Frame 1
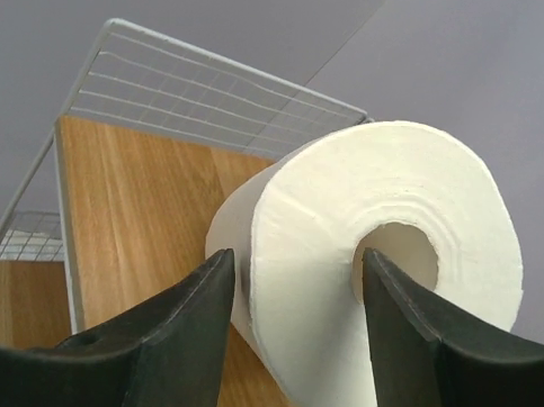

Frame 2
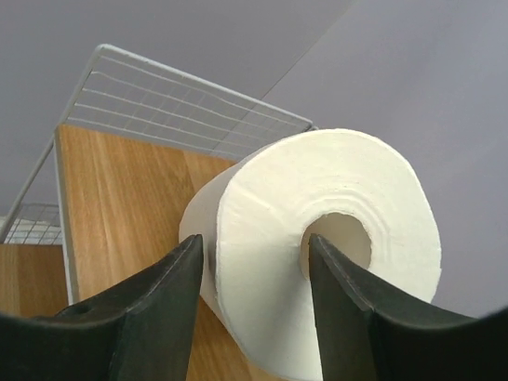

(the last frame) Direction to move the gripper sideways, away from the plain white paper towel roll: left.
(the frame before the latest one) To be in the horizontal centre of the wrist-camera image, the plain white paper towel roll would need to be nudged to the left.
